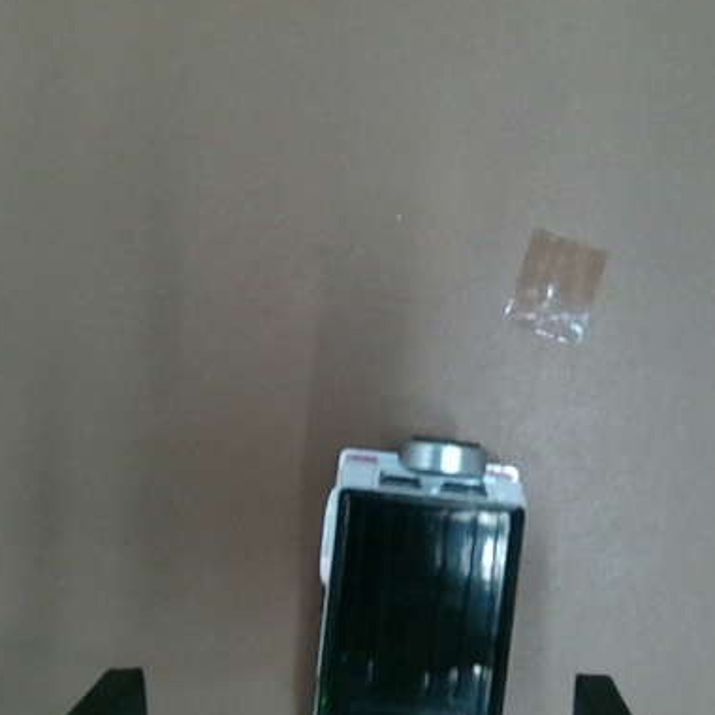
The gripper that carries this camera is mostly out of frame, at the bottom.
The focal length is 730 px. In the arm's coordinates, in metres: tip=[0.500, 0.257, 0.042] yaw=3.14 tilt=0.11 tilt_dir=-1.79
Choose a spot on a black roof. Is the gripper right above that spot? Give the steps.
Black roof: pixel (414, 680)
Spot straight below the gripper: (367, 682)
Offset right in the image ~ 0.011 m
Offset up in the image ~ 0.001 m
Image right, in the arm's axes = (cos(yaw), sin(yaw)) = (cos(3.14), sin(3.14)) = (-1.000, 0.002)
Image up, in the arm's axes = (-sin(yaw), cos(yaw)) = (-0.002, -1.000)
Move = offset right * image right + offset up * image up = 0.011 * (-1.000, 0.002) + 0.001 * (-0.002, -1.000) = (-0.011, -0.001) m
New position = tip + move = (0.500, 0.257) + (-0.011, -0.001) = (0.489, 0.256) m
Distance to move = sqrt((-0.011)**2 + (-0.001)**2) = 0.011 m
Lined up (within 0.02 m)? 0.011 < 0.02, so yes
